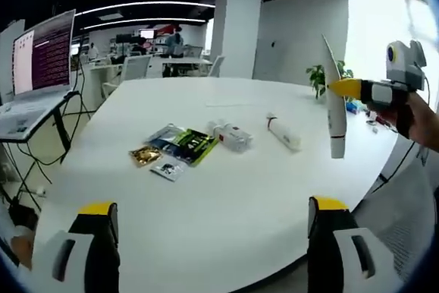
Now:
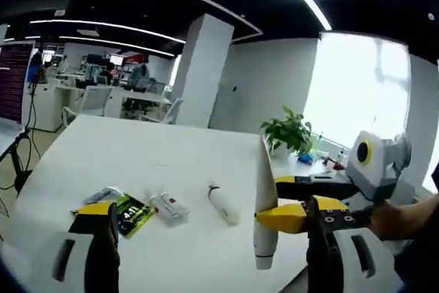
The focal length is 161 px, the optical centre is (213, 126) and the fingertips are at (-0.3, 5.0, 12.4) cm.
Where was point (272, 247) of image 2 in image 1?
[343, 127]
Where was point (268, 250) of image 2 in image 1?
[340, 130]
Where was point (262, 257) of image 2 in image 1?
[336, 138]
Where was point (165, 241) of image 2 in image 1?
[233, 166]
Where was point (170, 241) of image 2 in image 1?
[238, 165]
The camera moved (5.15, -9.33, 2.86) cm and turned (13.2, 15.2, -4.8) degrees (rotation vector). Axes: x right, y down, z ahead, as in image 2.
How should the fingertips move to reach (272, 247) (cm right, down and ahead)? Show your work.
In image 1: (343, 127)
Lens distortion: too large to triangulate
Depth by eye ≈ 13.8 cm
Right of the camera ≈ 6.9 cm
Down from the camera ≈ 14.1 cm
From the fingertips = (right, down, depth) − fingertips = (6.9, 14.1, 13.8) − (-0.3, 5.0, 12.4) = (7.2, 9.1, 1.4) cm
If I closed now, would that point be between the fingertips? no
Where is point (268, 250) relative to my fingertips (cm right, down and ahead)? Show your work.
In image 1: (340, 130)
Lens distortion: too large to triangulate
Depth by eye ≈ 13.8 cm
Right of the camera ≈ 6.4 cm
Down from the camera ≈ 14.5 cm
From the fingertips = (right, down, depth) − fingertips = (6.4, 14.5, 13.8) − (-0.3, 5.0, 12.4) = (6.7, 9.5, 1.4) cm
If I closed now, would that point be between the fingertips? no
